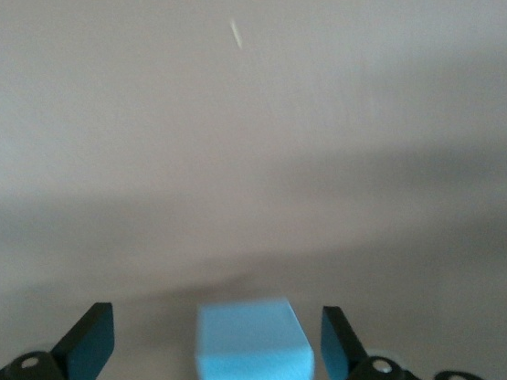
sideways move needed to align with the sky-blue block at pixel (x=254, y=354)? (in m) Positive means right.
0.017
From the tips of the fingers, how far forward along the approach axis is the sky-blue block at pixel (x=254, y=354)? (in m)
0.008
